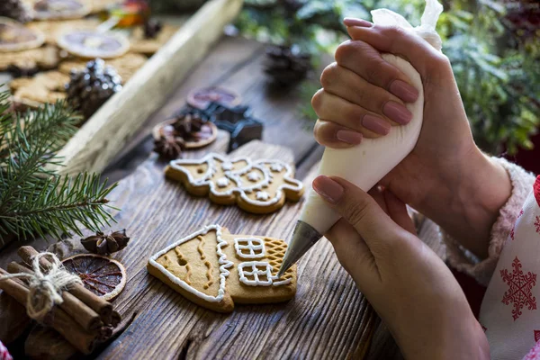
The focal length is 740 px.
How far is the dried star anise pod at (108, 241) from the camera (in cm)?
42.8
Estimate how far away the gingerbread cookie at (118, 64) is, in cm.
65.5
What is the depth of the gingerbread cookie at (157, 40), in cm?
72.4
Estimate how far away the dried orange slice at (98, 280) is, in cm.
41.4
